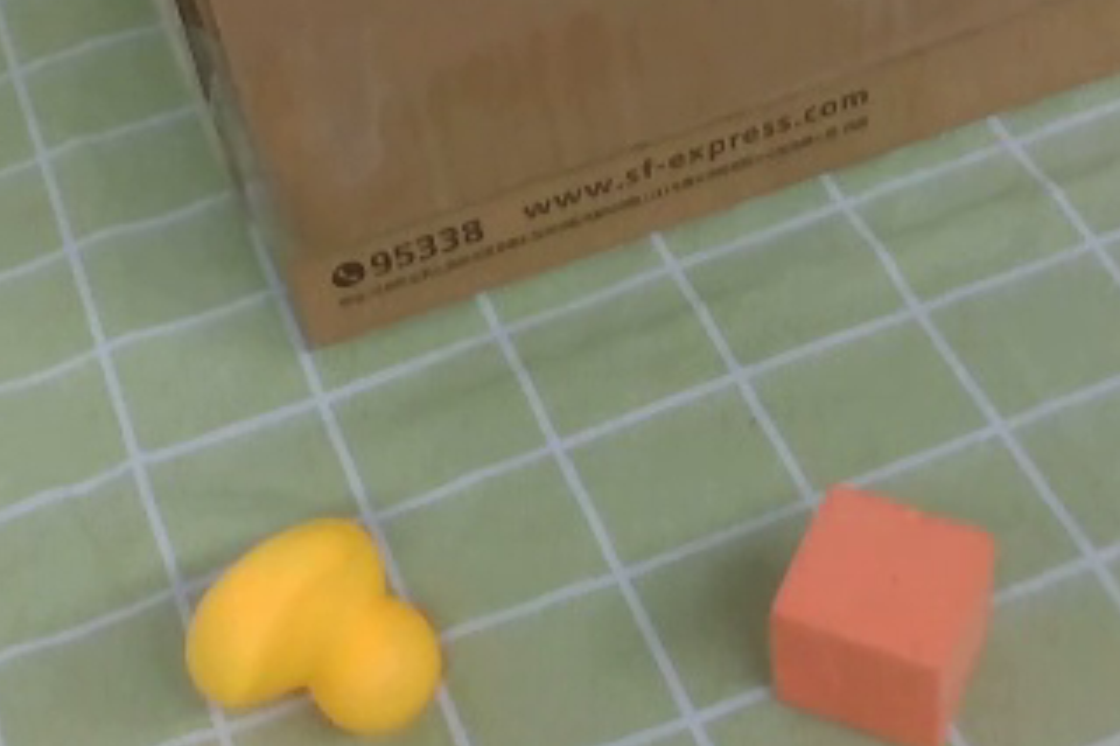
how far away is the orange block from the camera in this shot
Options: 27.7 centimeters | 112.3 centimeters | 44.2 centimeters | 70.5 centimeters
44.2 centimeters
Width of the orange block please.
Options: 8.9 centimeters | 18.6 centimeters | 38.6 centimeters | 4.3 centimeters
4.3 centimeters
